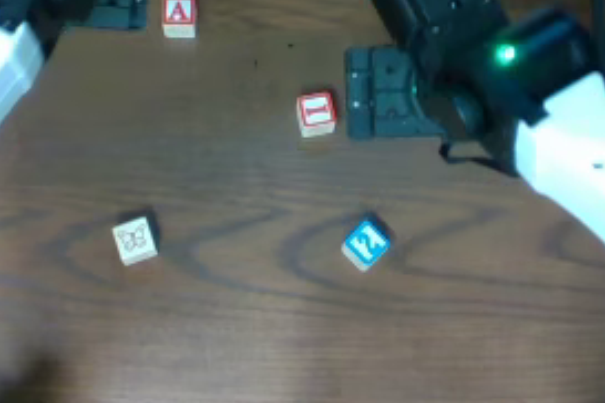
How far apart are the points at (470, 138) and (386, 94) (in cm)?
17.2
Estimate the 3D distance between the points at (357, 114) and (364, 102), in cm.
1.1
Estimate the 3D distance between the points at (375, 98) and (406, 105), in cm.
2.2
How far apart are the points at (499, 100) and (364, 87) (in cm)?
21.8
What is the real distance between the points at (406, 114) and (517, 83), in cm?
19.2
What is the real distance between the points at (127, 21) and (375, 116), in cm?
18.6
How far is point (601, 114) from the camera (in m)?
0.505
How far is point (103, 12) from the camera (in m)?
0.652
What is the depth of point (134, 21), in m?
0.676
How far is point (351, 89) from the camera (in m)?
0.730
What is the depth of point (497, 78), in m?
0.527
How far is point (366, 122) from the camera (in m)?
0.737
